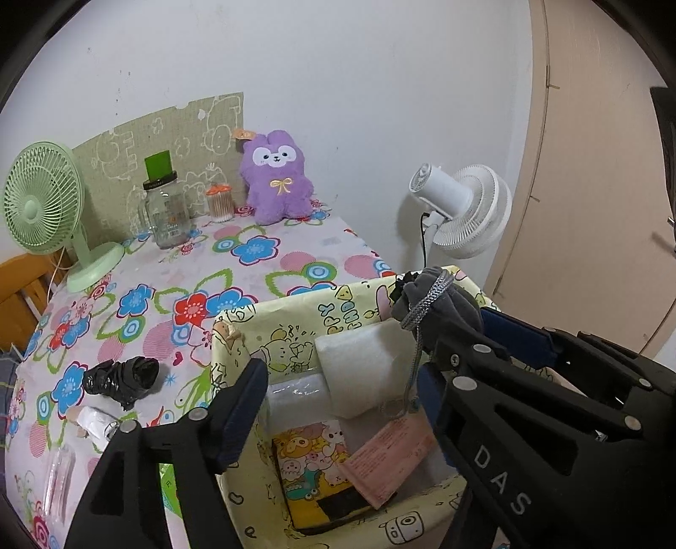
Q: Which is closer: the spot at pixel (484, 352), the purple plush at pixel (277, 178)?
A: the spot at pixel (484, 352)
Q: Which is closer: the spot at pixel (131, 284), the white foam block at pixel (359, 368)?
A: the white foam block at pixel (359, 368)
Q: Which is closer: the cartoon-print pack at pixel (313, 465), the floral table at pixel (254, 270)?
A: the cartoon-print pack
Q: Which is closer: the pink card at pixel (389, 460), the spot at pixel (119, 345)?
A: the pink card at pixel (389, 460)
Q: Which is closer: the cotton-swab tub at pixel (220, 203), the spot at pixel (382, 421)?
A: the spot at pixel (382, 421)
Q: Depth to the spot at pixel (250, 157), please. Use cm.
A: 45.5 cm
